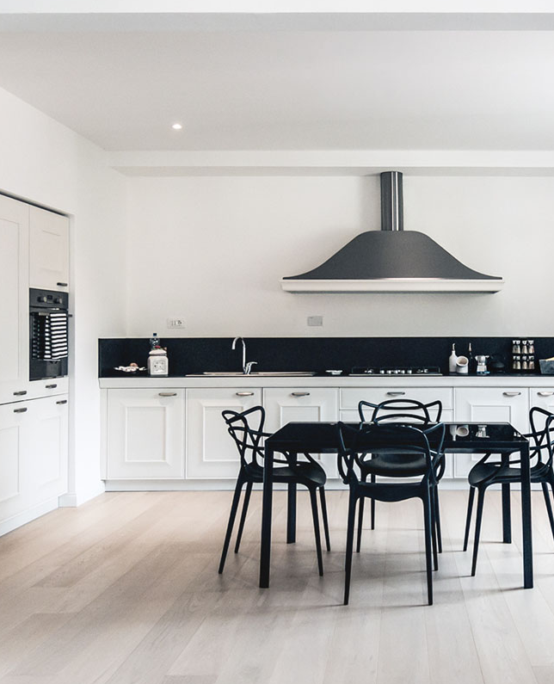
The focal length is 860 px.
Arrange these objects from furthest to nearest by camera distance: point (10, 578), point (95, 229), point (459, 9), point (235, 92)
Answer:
point (95, 229) > point (235, 92) > point (10, 578) > point (459, 9)

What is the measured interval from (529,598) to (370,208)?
4.15 metres

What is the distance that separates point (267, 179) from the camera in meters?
7.50

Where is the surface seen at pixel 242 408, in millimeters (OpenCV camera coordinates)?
(-274, 517, 6755)

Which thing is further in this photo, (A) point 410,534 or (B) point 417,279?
(B) point 417,279

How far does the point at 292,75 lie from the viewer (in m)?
4.92

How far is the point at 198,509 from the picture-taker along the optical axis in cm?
617

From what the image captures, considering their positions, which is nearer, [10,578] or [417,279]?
[10,578]

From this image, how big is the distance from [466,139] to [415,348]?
5.92ft

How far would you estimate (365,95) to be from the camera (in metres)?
5.35

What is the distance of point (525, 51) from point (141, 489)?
4.29 metres

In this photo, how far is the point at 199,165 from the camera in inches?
275

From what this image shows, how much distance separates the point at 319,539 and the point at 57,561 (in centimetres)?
144

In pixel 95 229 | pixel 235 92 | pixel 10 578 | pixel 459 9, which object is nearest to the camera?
pixel 459 9

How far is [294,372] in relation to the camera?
23.9ft

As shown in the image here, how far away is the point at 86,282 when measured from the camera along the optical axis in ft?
21.3

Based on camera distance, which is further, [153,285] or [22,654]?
[153,285]

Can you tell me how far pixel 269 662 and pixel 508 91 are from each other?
3.68 meters

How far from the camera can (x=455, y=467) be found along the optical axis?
22.5 ft

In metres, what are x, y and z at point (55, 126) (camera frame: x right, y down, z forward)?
(-1.52, -1.48, 5.88)

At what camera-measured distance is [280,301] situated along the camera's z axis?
24.7 feet

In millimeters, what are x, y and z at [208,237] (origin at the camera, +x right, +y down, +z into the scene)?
(-599, -918, 7534)

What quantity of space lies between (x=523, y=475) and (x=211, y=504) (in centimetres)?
273
